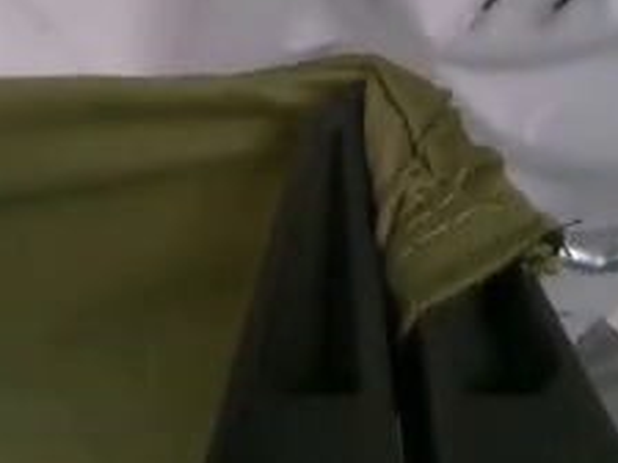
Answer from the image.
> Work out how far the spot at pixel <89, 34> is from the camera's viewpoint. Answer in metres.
1.320 m
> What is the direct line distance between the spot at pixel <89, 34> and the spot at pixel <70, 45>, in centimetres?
3.6 cm
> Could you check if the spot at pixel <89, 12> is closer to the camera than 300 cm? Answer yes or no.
yes
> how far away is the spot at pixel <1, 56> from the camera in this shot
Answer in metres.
1.255 m
